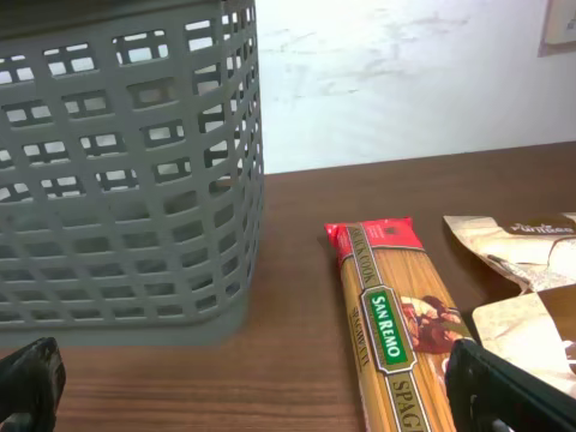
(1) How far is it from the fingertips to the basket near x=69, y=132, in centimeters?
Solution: 17.5
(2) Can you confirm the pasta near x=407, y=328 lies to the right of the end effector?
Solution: yep
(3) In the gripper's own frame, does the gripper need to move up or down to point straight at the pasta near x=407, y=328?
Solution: down
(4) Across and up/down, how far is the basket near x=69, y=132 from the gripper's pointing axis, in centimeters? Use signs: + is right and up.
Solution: (-10.3, 2.4)
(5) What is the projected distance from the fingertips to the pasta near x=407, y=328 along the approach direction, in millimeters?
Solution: 142
